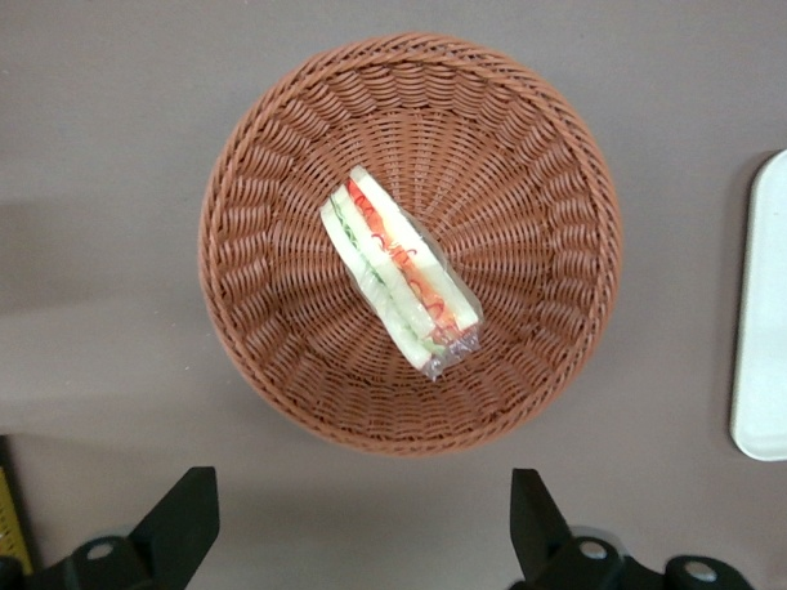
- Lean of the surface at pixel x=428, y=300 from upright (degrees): 53°
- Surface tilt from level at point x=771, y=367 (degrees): 0°
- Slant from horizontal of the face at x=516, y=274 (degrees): 3°
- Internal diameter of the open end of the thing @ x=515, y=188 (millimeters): 273 mm
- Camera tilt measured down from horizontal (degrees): 78°
